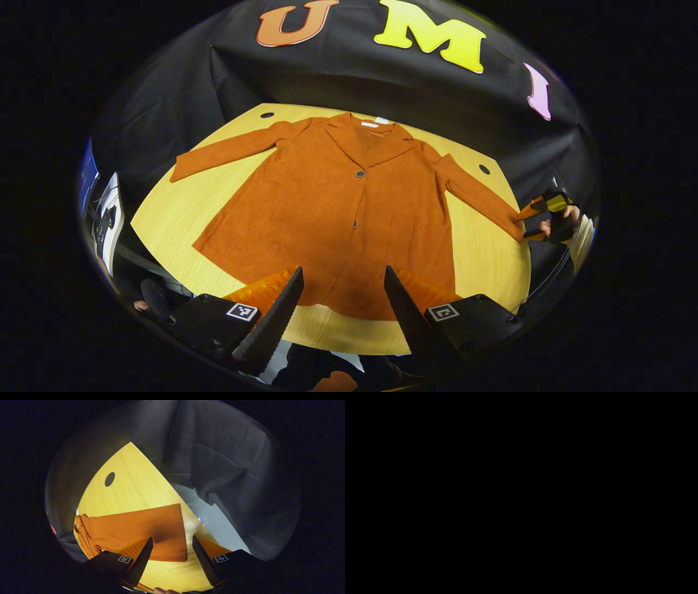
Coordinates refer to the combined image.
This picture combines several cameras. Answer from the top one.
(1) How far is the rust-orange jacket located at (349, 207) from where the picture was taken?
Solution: Approximately 31.2 centimeters.
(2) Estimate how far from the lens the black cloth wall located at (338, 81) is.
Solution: 45.7 centimeters, roughly.
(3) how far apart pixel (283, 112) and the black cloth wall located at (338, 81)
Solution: Approximately 25.0 centimeters.
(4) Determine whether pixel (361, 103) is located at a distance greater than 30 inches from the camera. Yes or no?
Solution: No
